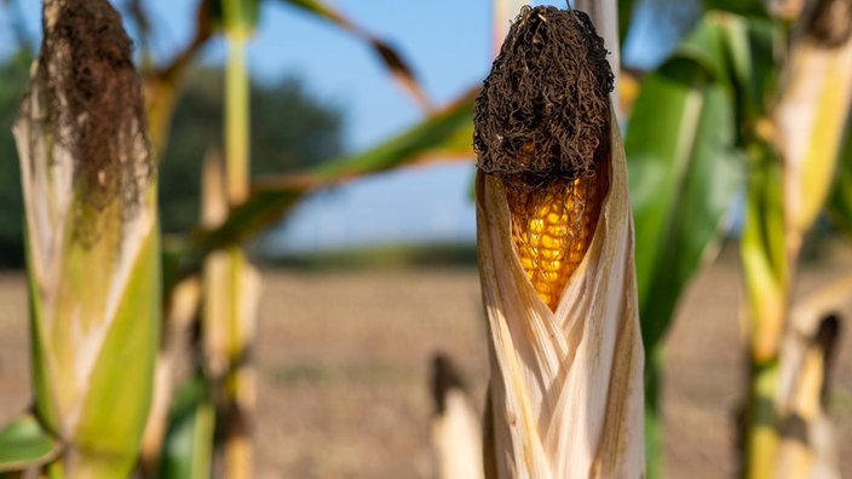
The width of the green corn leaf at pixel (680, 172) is 2.6 inches.
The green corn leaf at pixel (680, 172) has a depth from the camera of 35.2 inches.
